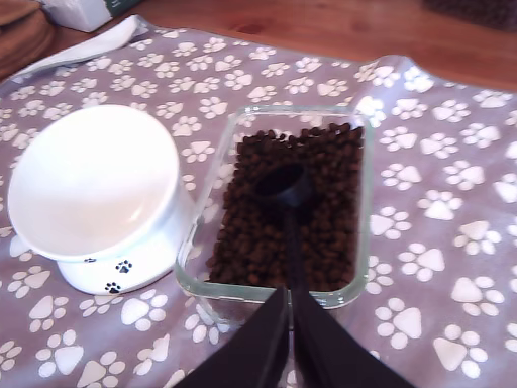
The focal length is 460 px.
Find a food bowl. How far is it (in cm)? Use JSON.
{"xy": [100, 204], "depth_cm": 37.5}
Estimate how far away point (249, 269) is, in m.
0.303
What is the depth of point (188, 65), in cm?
57.6
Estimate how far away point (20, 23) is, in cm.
66.9
